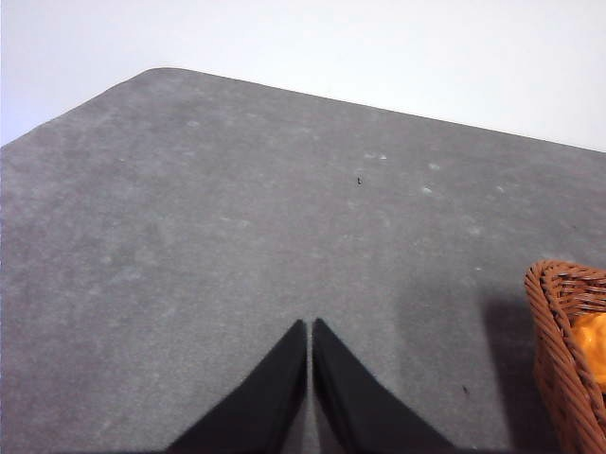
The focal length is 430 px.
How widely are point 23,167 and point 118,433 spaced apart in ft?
0.953

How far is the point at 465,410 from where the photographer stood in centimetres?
25.6

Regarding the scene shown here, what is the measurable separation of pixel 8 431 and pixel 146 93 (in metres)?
0.505

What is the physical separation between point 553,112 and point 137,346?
0.716 metres

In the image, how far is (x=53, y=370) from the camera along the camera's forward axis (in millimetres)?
232

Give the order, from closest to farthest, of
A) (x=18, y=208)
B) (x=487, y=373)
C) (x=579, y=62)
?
(x=487, y=373) < (x=18, y=208) < (x=579, y=62)

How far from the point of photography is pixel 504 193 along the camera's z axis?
522 mm

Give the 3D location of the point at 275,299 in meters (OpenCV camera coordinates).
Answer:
(-0.029, 0.052, 0.306)

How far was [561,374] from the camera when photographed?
0.681 ft

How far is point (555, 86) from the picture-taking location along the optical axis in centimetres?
68.3

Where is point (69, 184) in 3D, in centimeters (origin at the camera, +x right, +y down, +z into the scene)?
(-21.5, -3.7, 38.0)

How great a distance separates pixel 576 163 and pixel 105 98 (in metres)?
0.682

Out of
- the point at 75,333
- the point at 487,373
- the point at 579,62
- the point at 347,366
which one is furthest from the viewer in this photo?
the point at 579,62

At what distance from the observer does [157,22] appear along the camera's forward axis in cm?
68.5

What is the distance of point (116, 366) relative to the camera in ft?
0.790

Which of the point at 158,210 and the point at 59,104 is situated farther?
the point at 59,104

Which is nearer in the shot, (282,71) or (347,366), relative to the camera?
(347,366)

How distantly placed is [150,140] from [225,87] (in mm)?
247

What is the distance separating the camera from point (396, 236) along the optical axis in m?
0.402

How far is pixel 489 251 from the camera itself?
1.341 feet

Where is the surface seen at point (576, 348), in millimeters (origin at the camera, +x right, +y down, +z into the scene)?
(130, 61, 216)

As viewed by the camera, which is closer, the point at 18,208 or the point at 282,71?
the point at 18,208
